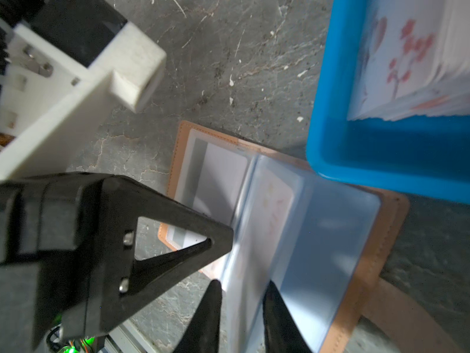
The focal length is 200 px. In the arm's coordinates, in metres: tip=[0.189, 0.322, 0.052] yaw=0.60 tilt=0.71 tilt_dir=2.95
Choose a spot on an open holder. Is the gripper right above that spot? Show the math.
Open holder: at (369, 259)
Where the gripper would land: (275, 262)
Gap right in the picture ≈ 0.050 m
Gap up in the picture ≈ 0.012 m
Picture right, in the arm's axes = (cos(yaw), sin(yaw)) = (cos(0.60), sin(0.60)) = (0.825, 0.565)
Picture up, in the arm's axes = (-sin(yaw), cos(yaw)) = (-0.565, 0.825)
Move = gap right * picture right + gap up * picture up = 0.050 * (0.825, 0.565) + 0.012 * (-0.565, 0.825) = (0.034, 0.038) m
Goal = tip + move = (0.189, 0.322) + (0.034, 0.038) = (0.223, 0.360) m
Distance to move = sqrt(0.034^2 + 0.038^2) = 0.051 m
Lined up (within 0.02 m)? 0.051 >= 0.02, so no
